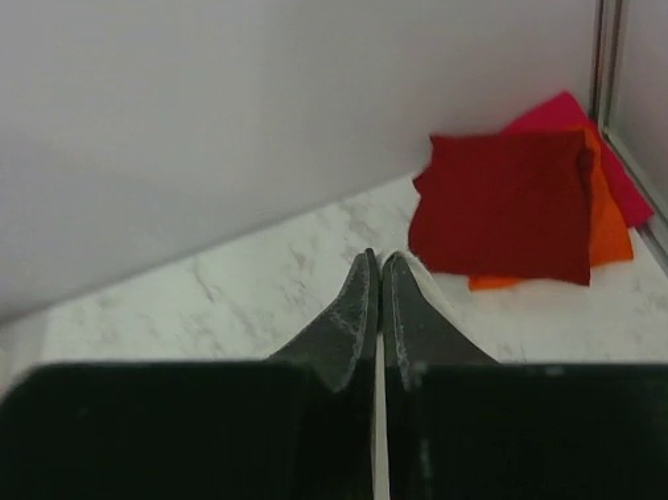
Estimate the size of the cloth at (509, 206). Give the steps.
Actual span ≈ 21.2 cm
Edge pixels: (419, 205), (589, 207)
Span in pixels = √((589 − 419)² + (207 − 205)²) = 170 px
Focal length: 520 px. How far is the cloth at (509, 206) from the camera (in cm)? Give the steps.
Distance = focal length × actual span / span in pixels = 520 × 21.2 / 170 = 64.8 cm
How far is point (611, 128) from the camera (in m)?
0.780
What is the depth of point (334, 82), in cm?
65.2
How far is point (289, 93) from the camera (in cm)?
64.9
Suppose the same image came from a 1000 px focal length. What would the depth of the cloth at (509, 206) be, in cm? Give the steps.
Distance = focal length × actual span / span in pixels = 1000 × 21.2 / 170 = 124.7 cm
